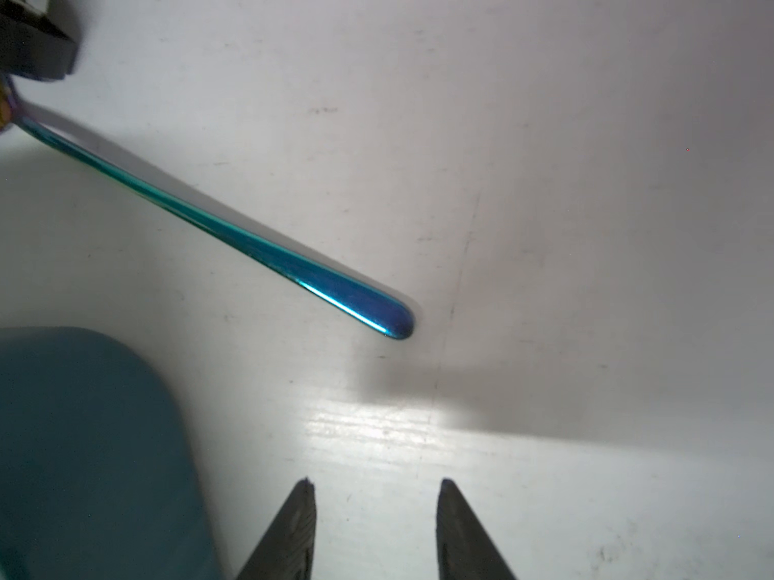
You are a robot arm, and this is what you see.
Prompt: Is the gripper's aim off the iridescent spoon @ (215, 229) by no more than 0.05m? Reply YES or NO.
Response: NO

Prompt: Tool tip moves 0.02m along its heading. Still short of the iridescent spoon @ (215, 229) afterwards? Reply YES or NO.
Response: YES

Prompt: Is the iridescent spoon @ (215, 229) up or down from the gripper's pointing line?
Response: up

